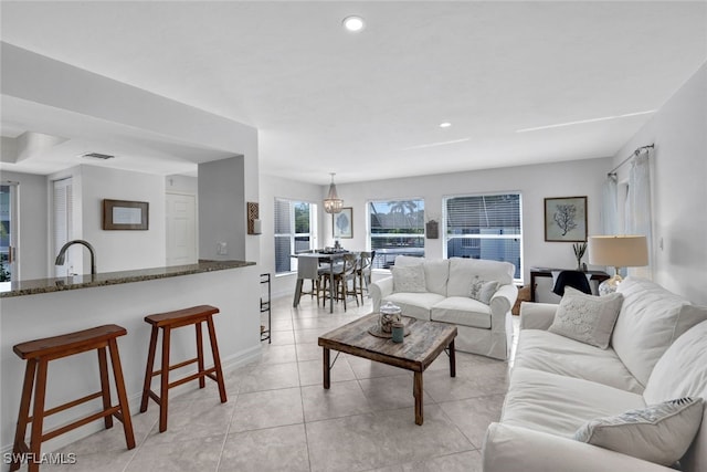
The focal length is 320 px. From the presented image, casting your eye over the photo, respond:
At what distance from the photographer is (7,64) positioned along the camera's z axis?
181cm

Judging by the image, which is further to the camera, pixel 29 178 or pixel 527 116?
pixel 29 178

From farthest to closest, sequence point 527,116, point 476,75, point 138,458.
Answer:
point 527,116
point 476,75
point 138,458

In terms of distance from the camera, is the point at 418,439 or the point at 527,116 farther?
the point at 527,116

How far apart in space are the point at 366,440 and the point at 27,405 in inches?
74.7

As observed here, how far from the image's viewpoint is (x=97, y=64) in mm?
2029

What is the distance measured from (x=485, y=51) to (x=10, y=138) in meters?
5.20

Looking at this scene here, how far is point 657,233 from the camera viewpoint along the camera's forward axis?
2.94 meters

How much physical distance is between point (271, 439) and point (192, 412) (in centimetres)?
73

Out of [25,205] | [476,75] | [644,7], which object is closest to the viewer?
[644,7]

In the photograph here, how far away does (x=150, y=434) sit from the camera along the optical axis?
2088 millimetres

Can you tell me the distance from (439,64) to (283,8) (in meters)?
1.05

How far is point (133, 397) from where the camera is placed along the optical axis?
7.72 feet

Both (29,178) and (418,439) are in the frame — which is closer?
(418,439)

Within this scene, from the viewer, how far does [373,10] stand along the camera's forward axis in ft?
5.12

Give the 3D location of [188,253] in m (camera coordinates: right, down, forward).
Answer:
(-2.77, 0.30, 5.35)

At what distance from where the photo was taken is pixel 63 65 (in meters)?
2.02

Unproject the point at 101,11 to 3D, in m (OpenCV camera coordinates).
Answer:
(-1.23, -1.09, 1.56)

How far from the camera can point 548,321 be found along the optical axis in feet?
8.76

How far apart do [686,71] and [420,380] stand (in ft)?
9.16

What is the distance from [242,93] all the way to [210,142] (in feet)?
2.09

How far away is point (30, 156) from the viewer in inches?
140

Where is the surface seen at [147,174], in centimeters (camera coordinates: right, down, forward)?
(-287, -86, 445)
